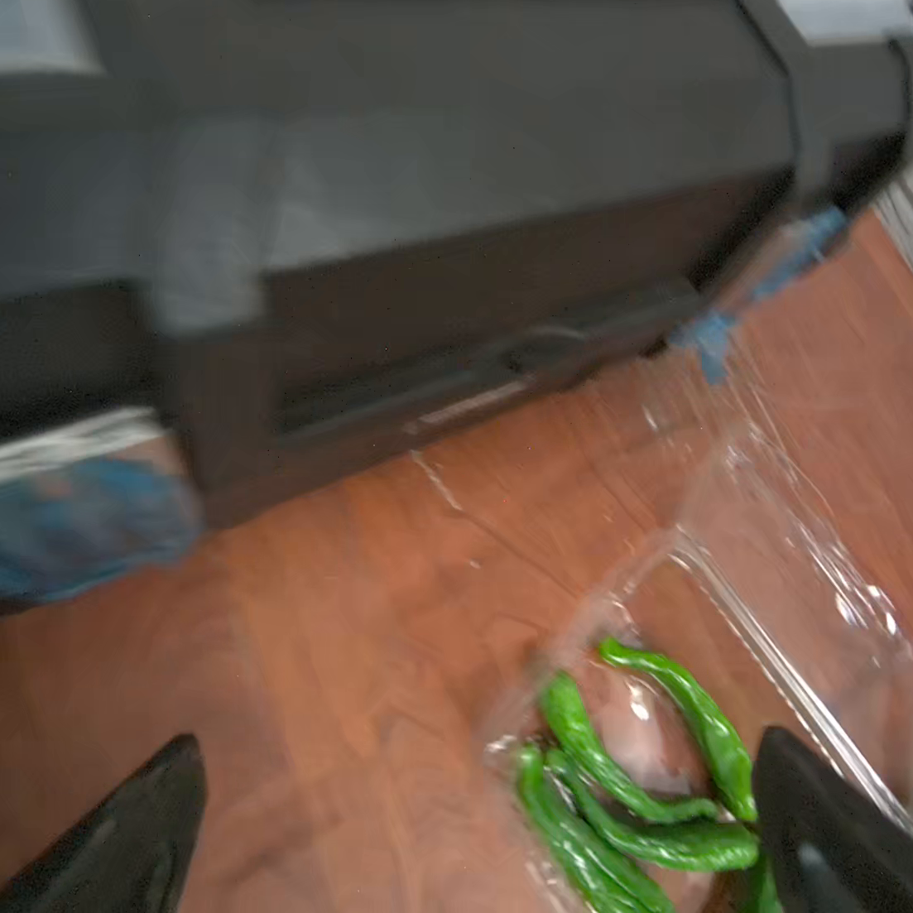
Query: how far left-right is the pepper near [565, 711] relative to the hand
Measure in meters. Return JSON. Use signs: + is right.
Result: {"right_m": 0.036}
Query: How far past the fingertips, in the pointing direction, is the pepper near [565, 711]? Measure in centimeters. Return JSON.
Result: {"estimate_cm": 11.0}
